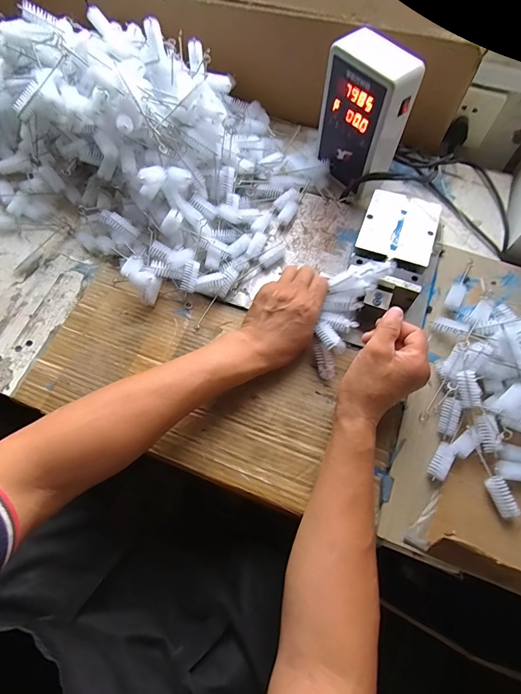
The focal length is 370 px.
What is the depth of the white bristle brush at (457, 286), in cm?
49.9
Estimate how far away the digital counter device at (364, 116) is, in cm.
51.0
